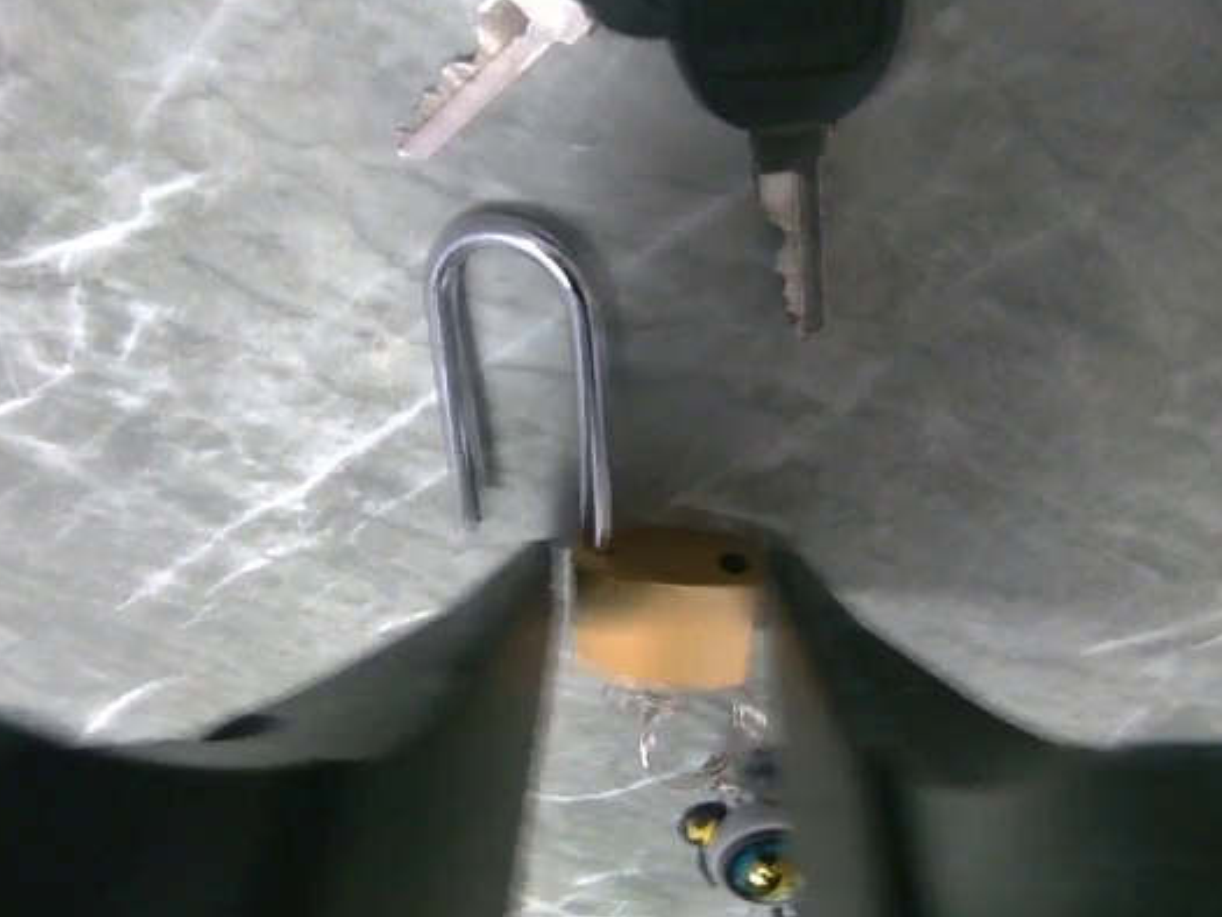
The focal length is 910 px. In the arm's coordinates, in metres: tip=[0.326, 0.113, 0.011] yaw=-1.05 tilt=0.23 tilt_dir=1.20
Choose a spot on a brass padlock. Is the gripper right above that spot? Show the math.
Brass padlock: pixel (664, 594)
Where the gripper would land: (668, 567)
Offset right in the picture ≈ 0.001 m
Offset up in the picture ≈ 0.003 m
Picture right, in the arm's axes = (cos(yaw), sin(yaw)) = (cos(-1.05), sin(-1.05)) = (0.498, -0.867)
Picture up, in the arm's axes = (-sin(yaw), cos(yaw)) = (0.867, 0.498)
Move = offset right * picture right + offset up * picture up = 0.001 * (0.498, -0.867) + 0.003 * (0.867, 0.498) = (0.003, 0.001) m
New position = tip + move = (0.326, 0.113) + (0.003, 0.001) = (0.329, 0.114) m
Distance to move = sqrt(0.003^2 + 0.001^2) = 0.003 m
Lined up (within 0.02 m)? 0.003 < 0.02, so yes
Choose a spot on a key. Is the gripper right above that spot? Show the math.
Key: pixel (787, 1)
Where the gripper would land: (668, 567)
Offset right in the picture ≈ 0.015 m
Offset up in the picture ≈ 0.088 m
Picture right, in the arm's axes = (cos(yaw), sin(yaw)) = (cos(-1.05), sin(-1.05)) = (0.498, -0.867)
Picture up, in the arm's axes = (-sin(yaw), cos(yaw)) = (0.867, 0.498)
Move = offset right * picture right + offset up * picture up = 0.015 * (0.498, -0.867) + 0.088 * (0.867, 0.498) = (0.084, 0.031) m
New position = tip + move = (0.326, 0.113) + (0.084, 0.031) = (0.410, 0.144) m
Distance to move = sqrt(0.084^2 + 0.031^2) = 0.090 m
Lined up (within 0.02 m)? 0.090 >= 0.02, so no
